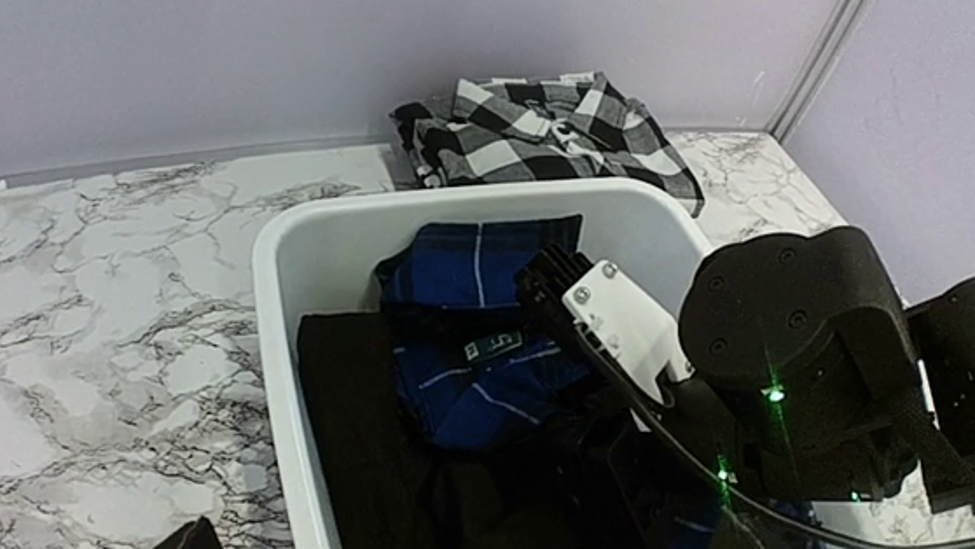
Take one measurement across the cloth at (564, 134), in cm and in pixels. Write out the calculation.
True span ≈ 27.8 cm
Edges: (392, 116), (671, 146)
Apparent span = √((671 − 392)² + (146 − 116)²) = 281 px
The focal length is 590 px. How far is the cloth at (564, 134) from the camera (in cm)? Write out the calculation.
Depth = focal length × true span ÷ apparent span = 590 × 27.8 ÷ 281 = 58.4 cm
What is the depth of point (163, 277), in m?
0.46
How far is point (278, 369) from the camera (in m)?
0.25
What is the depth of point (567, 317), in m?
0.25
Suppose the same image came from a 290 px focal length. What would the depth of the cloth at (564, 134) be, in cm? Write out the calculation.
Depth = focal length × true span ÷ apparent span = 290 × 27.8 ÷ 281 = 28.7 cm
